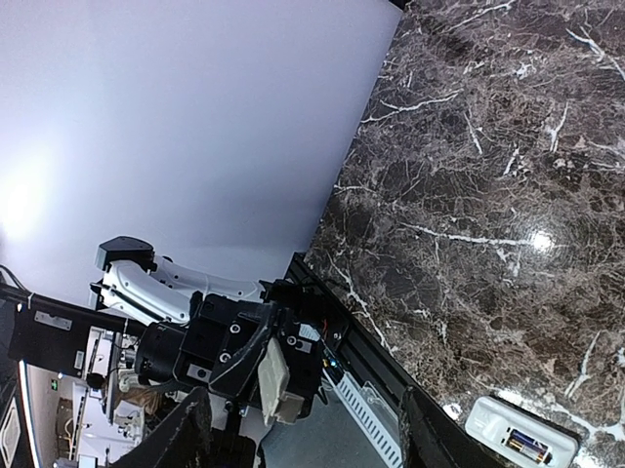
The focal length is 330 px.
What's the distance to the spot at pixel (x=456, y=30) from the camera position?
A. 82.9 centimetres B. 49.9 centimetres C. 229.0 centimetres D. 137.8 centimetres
B. 49.9 centimetres
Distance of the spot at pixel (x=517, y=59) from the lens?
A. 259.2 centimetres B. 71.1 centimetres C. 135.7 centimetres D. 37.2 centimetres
D. 37.2 centimetres
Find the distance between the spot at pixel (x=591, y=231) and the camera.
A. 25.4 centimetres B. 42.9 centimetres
A. 25.4 centimetres
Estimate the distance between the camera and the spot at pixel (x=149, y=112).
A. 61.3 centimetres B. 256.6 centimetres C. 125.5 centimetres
A. 61.3 centimetres
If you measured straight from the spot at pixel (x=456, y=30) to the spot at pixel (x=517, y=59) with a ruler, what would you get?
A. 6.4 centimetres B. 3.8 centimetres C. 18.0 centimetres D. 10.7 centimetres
C. 18.0 centimetres
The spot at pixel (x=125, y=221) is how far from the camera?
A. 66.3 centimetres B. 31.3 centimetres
A. 66.3 centimetres
